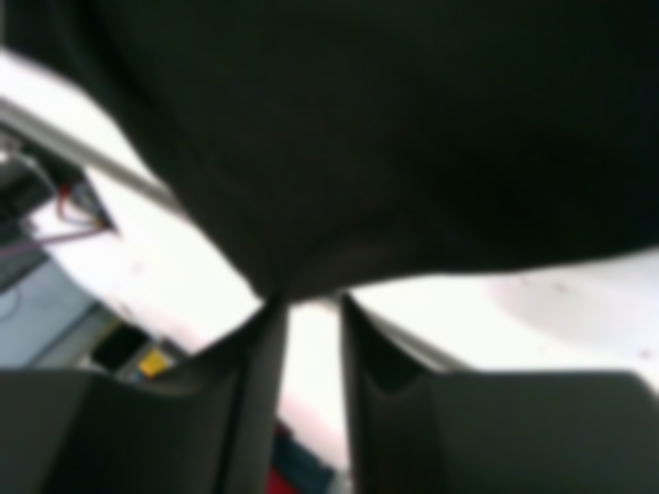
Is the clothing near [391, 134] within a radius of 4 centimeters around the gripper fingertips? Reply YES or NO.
NO
